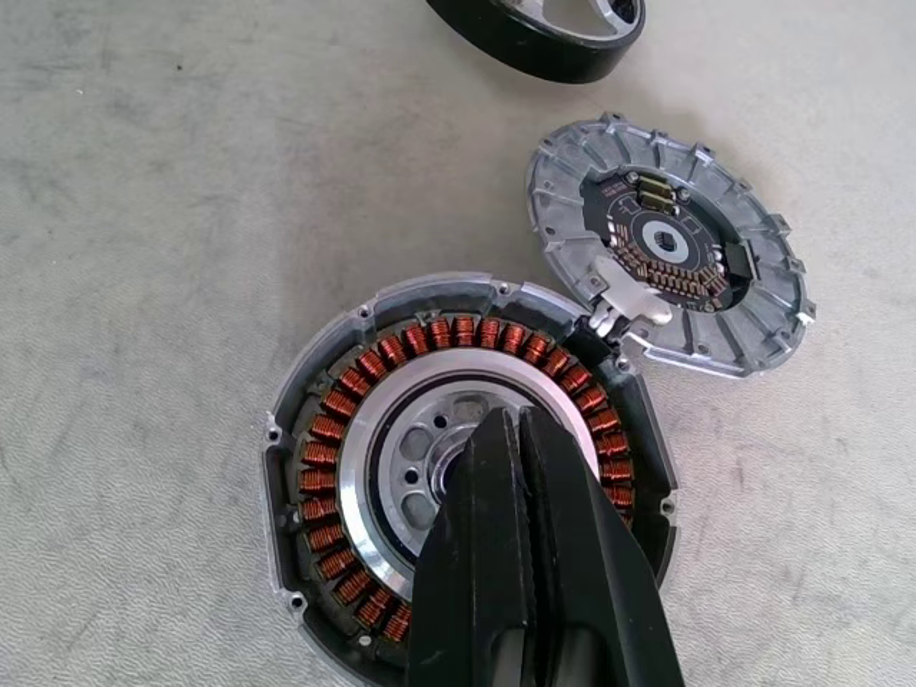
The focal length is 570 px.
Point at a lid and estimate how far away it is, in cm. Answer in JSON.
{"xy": [660, 239], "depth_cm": 16.0}
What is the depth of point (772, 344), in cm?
14.5
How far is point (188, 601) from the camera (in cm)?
12.6
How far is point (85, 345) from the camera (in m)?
0.141
